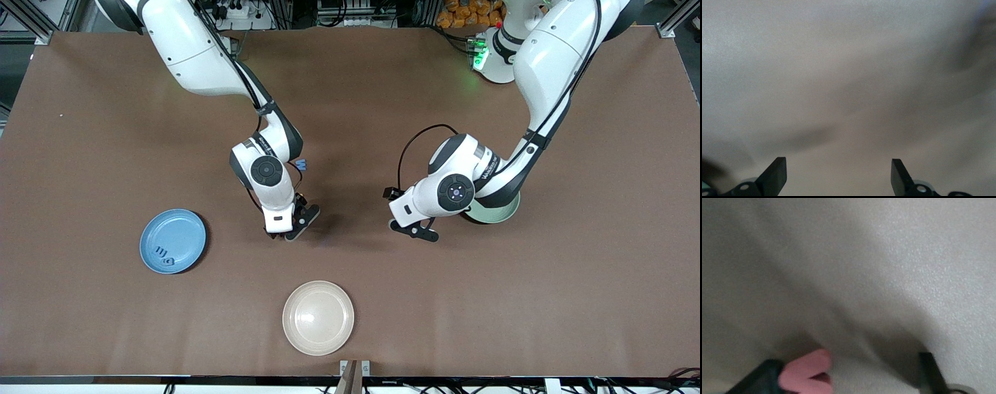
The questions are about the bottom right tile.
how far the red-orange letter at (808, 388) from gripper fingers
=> 0.030 m
